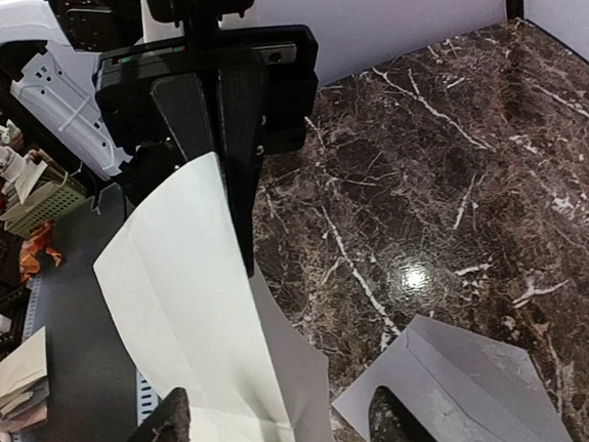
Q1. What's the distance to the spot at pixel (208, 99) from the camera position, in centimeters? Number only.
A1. 13.1

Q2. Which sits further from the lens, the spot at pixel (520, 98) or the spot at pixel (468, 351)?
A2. spot at pixel (520, 98)

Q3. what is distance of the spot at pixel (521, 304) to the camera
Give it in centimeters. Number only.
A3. 29.9

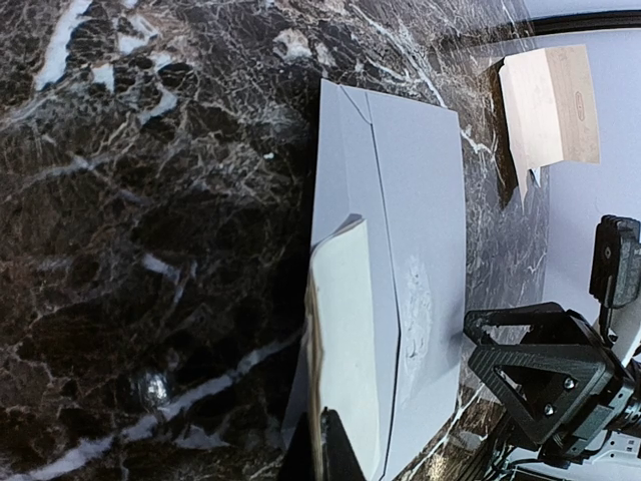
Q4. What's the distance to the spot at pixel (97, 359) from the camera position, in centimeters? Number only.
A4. 6.9

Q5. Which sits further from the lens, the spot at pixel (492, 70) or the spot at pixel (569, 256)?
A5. spot at pixel (569, 256)

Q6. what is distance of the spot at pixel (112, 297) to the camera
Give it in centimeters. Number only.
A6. 7.2

